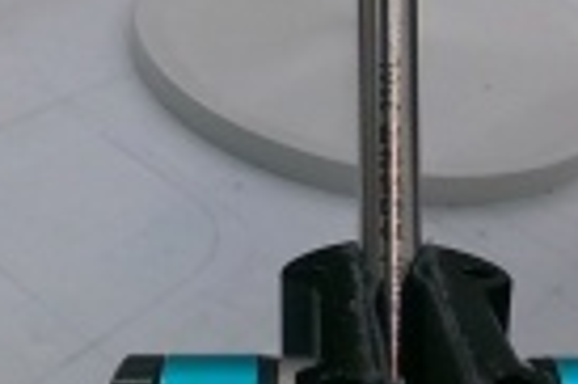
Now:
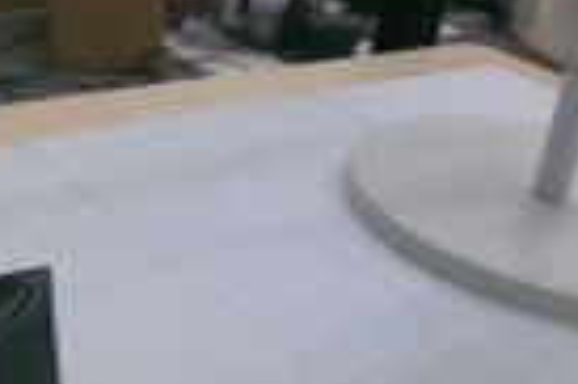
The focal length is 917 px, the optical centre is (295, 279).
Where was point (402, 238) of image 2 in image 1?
[192, 111]
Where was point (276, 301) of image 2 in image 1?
[22, 222]
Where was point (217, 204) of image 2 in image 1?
out of view
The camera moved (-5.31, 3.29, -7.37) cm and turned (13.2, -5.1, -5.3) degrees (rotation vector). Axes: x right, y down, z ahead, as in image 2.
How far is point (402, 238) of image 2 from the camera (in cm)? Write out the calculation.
Match in image 1: (192, 111)
Lens distortion: small
With the camera's turn undone = (192, 111) rotated by (-13.2, 5.1, 5.3) degrees = (281, 319)
Shift in x = 281 - 402 = -121 px
Pixels from centre = 281 - 295 = -14 px
Depth = (focal length * move right - pixels from centre * move ahead) / shift = (917 * (-5.31) - (-14) * (-7.37)) / (-121) = (-4869.27 - 103.18) / (-121) = -4972.45 / (-121) = 41.1 cm
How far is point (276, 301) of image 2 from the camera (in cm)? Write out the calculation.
Match in image 1: (22, 222)
Lens distortion: small
With the camera's turn undone = (22, 222) rotated by (-13.2, 5.1, 5.3) degrees = (103, 412)
Shift in x = 103 - 276 = -173 px
Pixels from centre = 103 - 295 = -192 px
Depth = (focal length * move right - pixels from centre * move ahead) / shift = (917 * (-5.31) - (-192) * (-7.37)) / (-173) = (-4869.27 - 1415.04) / (-173) = -6284.31 / (-173) = 36.3 cm
